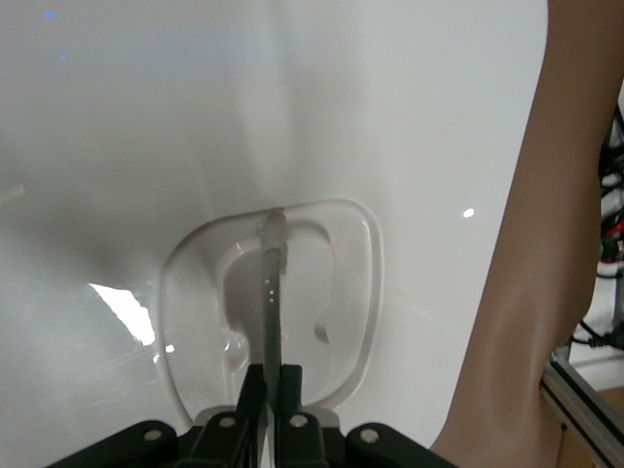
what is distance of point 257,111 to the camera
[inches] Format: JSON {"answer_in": 7.7}
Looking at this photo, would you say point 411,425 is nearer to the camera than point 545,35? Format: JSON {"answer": true}
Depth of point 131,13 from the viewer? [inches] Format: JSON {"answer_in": 6.5}
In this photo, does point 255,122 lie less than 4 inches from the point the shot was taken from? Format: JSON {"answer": false}
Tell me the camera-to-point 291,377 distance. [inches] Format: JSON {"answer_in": 5.8}
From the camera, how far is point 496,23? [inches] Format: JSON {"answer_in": 13.3}
